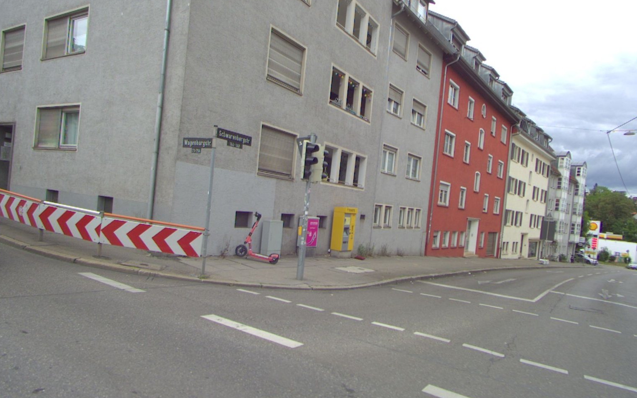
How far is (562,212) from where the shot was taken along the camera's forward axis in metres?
53.0

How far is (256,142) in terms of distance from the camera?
38.2ft

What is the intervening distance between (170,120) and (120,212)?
9.07ft

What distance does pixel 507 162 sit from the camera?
36.9 m

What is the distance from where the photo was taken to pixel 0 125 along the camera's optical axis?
46.6ft

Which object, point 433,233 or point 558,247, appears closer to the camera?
point 433,233

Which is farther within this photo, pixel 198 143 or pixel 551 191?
pixel 551 191

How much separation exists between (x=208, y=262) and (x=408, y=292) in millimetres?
5008

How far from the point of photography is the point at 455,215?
27149 millimetres

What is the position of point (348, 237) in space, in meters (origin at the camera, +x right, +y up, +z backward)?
(1.10, -1.39, -15.28)

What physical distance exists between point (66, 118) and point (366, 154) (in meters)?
10.8

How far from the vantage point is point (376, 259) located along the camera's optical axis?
17456 millimetres

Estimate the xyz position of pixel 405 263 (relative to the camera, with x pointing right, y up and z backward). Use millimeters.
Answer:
(3797, -2716, -17940)

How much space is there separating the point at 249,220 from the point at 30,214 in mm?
5171

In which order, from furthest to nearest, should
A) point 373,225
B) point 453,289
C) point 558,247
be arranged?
point 558,247 > point 373,225 > point 453,289

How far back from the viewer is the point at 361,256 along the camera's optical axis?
17.3 m

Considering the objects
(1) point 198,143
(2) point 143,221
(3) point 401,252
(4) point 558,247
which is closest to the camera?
(1) point 198,143

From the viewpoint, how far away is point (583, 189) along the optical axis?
5980 cm

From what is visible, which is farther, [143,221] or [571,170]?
[571,170]

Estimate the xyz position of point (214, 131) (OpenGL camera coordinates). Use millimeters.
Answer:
(-2608, 1619, -10330)

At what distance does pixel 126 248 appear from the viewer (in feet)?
26.8

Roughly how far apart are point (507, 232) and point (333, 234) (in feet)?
95.8

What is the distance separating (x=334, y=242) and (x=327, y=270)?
3.25m
